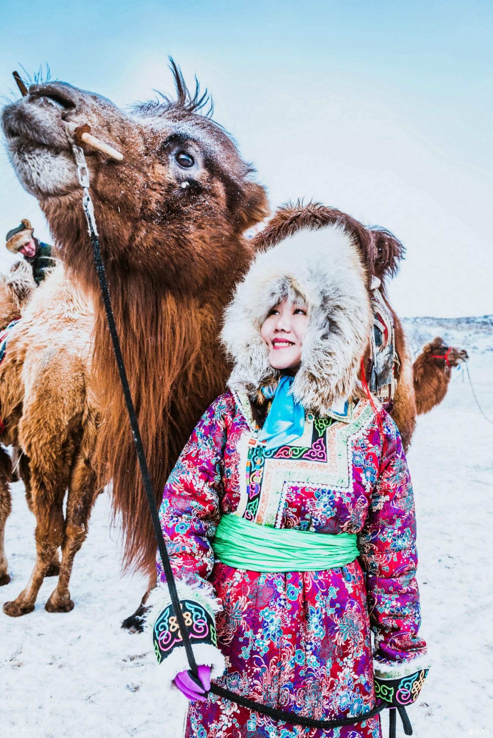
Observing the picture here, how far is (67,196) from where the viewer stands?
4.68ft

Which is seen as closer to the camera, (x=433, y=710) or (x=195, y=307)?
(x=195, y=307)

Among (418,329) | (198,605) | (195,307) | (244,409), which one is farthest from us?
(418,329)

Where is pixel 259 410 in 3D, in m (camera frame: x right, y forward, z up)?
(0.04, 1.37, -0.12)

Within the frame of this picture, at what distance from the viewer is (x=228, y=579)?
121cm

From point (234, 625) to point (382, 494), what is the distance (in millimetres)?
512

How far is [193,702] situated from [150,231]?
55.2 inches

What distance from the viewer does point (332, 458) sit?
124cm

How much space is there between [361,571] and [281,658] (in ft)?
1.02

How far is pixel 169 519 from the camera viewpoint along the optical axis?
122 cm

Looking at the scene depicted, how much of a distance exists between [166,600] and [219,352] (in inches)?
36.1

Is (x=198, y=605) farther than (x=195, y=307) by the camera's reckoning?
No

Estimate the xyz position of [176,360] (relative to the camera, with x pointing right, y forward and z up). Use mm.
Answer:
(-253, 1703, 31)

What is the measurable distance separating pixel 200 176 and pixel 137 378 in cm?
76

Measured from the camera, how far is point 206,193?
1.69m

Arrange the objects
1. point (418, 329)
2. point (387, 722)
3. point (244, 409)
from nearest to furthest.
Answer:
point (244, 409)
point (387, 722)
point (418, 329)

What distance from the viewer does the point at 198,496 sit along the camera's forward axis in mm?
1246

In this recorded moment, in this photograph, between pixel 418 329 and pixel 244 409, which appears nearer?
pixel 244 409

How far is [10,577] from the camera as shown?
151 inches

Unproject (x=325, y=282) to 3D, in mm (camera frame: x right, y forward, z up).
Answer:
(223, 1334, 247)

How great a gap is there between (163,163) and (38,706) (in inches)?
106

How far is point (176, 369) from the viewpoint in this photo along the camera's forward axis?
170 cm

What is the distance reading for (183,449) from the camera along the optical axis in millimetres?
1377
